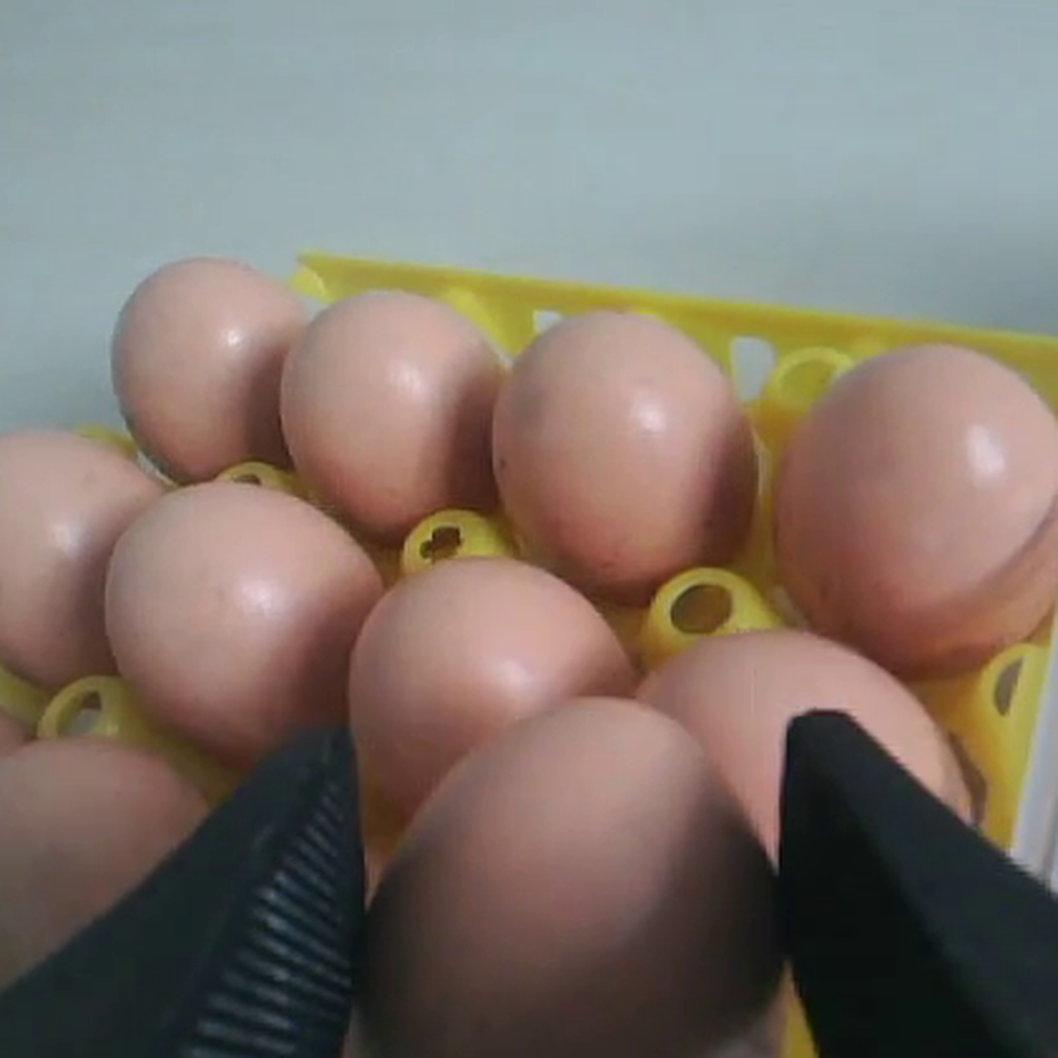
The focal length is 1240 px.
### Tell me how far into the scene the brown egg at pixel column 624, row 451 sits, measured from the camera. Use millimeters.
185 mm

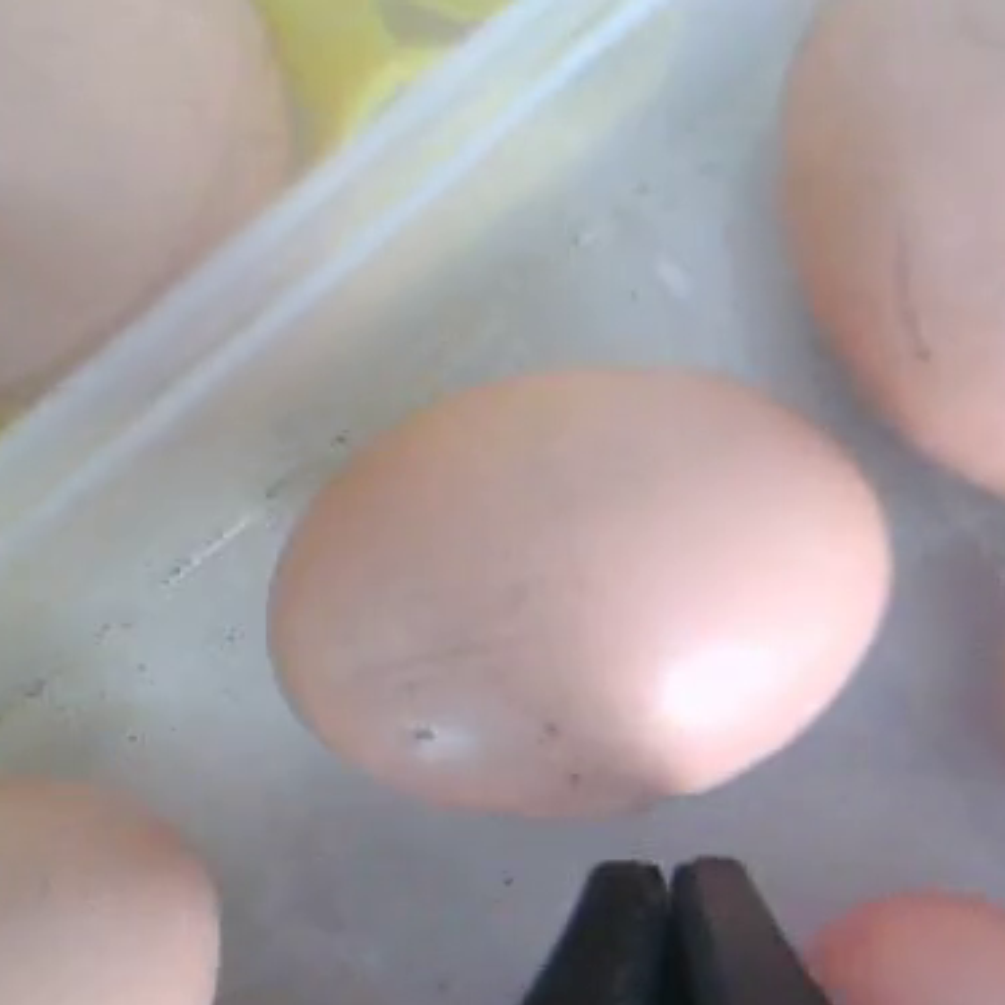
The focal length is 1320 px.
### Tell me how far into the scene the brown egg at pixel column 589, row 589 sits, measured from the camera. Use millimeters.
109 mm

